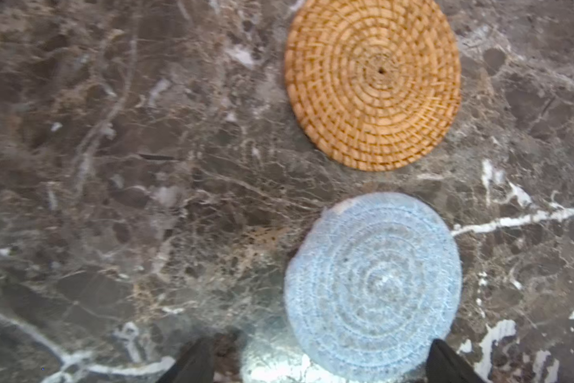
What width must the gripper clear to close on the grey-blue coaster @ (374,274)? Approximately 0.105 meters.
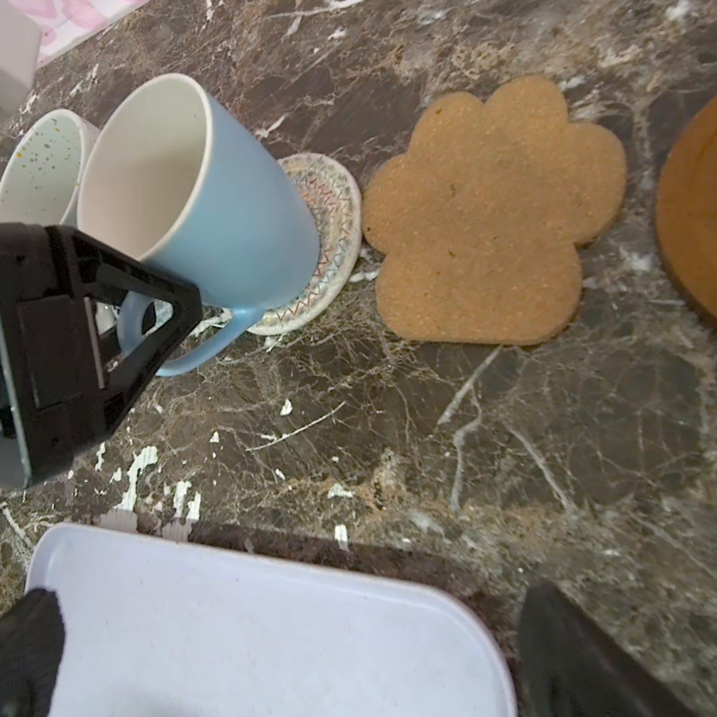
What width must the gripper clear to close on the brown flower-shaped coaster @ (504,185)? Approximately 0.113 meters.
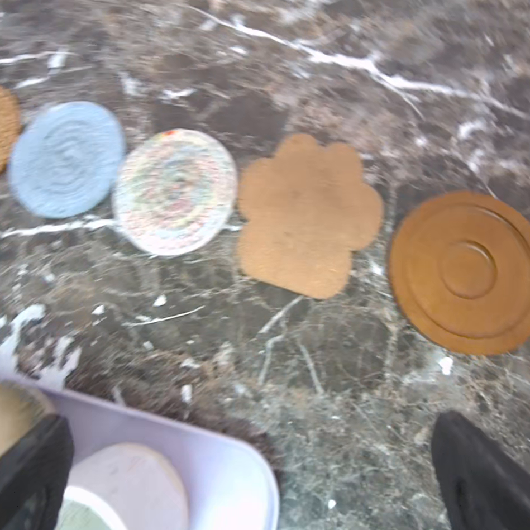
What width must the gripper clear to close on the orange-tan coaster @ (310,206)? Approximately 0.112 meters.
